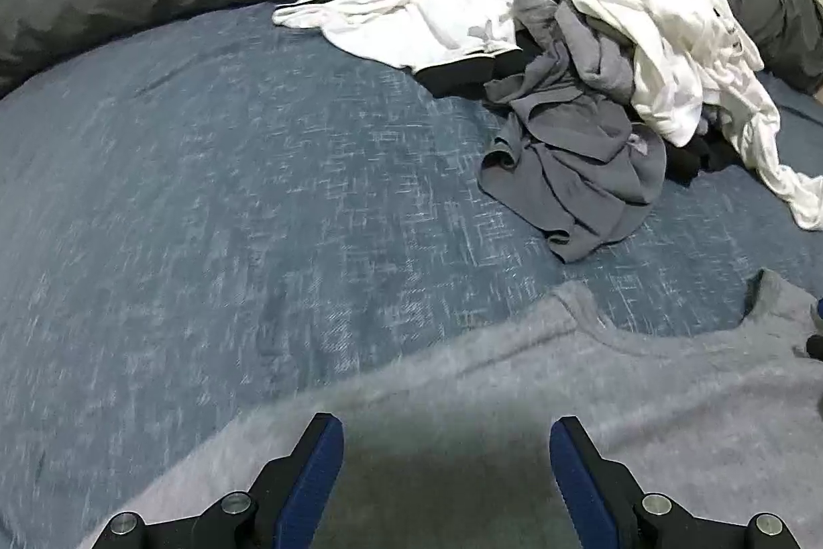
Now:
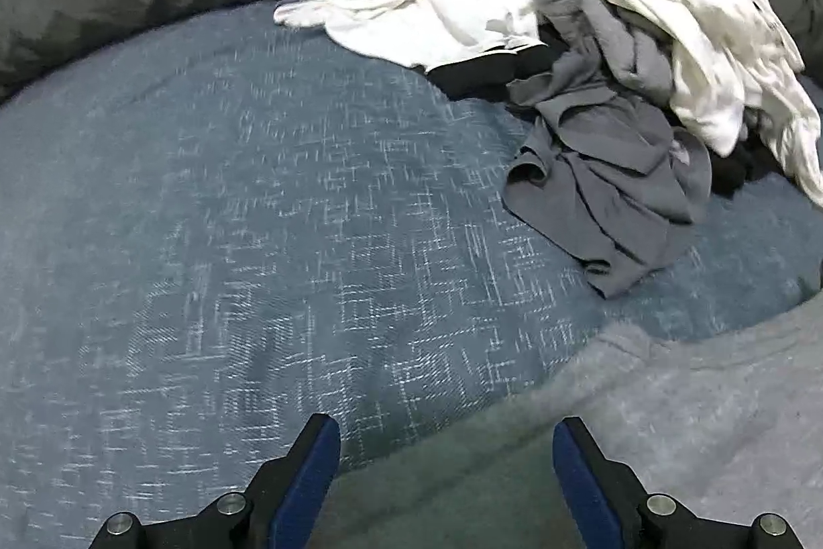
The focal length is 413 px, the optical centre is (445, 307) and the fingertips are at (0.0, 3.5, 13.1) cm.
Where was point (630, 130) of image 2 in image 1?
[592, 124]
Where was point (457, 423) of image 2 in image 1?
[434, 354]
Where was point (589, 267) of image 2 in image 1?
[552, 237]
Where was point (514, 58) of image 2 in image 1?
[492, 61]
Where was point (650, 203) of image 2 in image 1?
[608, 186]
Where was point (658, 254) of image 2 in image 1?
[613, 228]
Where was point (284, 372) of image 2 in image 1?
[294, 314]
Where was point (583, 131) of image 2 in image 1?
[550, 125]
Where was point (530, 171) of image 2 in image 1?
[502, 157]
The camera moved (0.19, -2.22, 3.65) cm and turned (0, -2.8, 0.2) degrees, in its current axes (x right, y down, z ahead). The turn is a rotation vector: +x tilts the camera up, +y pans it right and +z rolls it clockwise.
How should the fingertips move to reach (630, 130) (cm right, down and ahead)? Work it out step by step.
Same point in image 1: (592, 124)
Lens distortion: too large to triangulate
Depth ≈ 24.3 cm
Right of the camera ≈ 12.6 cm
Down from the camera ≈ -12.1 cm
From the fingertips = (right, down, depth) - fingertips = (12.6, -12.1, 24.3) - (0.0, 3.5, 13.1) = (12.6, -15.6, 11.2) cm
Would closing now pinch that exact spot? no
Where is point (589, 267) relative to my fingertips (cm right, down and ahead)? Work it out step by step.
Same point in image 1: (552, 237)
Lens distortion: small
Corrected for the turn = (552, 237) rotated by (0, 2.8, -0.2) degrees = (574, 236)
Parallax in y = 236 - 267 = -31 px
Pixels from centre = 236 - 307 = -71 px
Depth = (focal length * move down - pixels from centre * move ahead) / parallax = (413 * (-2.22) - (-71) * 3.65) / (-31) = (-916.86 - (-259.15)) / (-31) = -657.71 / (-31) = 21.2 cm
Right of the camera ≈ 7.8 cm
Down from the camera ≈ -2.2 cm
From the fingertips = (right, down, depth) - fingertips = (7.8, -2.2, 21.2) - (0.0, 3.5, 13.1) = (7.8, -5.7, 8.1) cm
Would closing now pinch that exact spot? no
